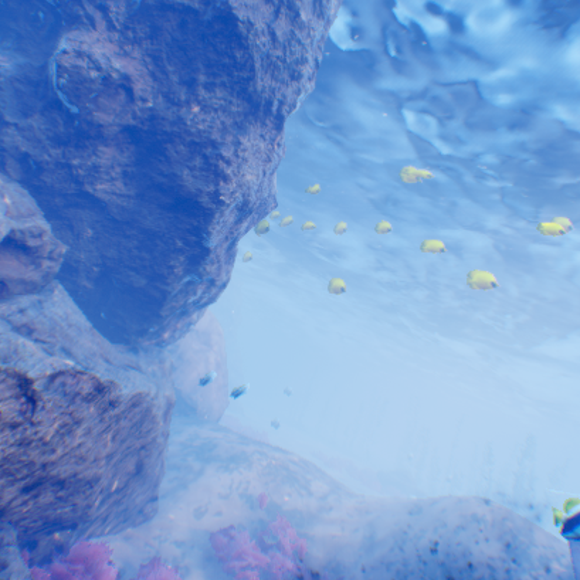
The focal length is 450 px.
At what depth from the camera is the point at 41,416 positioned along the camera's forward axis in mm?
5886

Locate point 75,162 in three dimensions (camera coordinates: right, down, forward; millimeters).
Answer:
(-4062, -2453, 8276)

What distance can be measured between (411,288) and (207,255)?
74.9ft

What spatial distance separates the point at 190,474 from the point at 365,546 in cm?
493

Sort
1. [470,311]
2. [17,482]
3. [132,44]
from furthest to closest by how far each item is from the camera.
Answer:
1. [470,311]
2. [132,44]
3. [17,482]

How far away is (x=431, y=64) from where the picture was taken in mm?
10979

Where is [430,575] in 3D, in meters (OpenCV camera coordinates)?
(3.06, 6.10, 10.95)

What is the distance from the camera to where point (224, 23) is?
754 cm

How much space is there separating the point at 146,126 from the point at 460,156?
10.3 metres

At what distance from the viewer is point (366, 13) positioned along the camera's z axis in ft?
33.3

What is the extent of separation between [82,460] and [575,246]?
17551 mm

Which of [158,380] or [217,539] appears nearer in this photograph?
[158,380]

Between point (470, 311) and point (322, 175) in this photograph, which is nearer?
point (322, 175)

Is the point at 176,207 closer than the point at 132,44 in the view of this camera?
No

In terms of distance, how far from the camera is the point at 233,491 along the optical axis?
42.4 feet

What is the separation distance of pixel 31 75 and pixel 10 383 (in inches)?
218

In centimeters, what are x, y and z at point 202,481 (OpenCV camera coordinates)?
(-240, 506, 1313)

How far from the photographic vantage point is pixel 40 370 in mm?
5838

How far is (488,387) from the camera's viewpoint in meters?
56.6

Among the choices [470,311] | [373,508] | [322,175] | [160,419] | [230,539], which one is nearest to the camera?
[160,419]

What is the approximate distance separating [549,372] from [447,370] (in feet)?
63.8

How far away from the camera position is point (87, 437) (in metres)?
6.72

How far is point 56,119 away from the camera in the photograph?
7.76m
